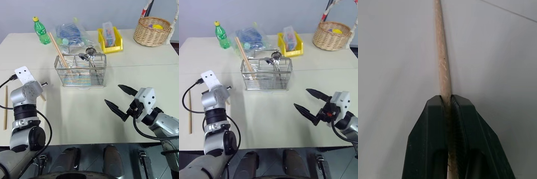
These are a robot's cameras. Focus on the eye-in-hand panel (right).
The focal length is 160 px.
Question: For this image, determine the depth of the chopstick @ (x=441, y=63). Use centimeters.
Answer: 11.4 cm

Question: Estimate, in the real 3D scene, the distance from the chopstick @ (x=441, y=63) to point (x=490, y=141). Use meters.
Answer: 0.065 m

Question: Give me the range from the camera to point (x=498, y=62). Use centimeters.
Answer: 12.2 cm

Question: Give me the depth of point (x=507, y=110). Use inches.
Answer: 4.2 in

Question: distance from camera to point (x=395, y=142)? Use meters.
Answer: 0.094 m

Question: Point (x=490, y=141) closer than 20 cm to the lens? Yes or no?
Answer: Yes

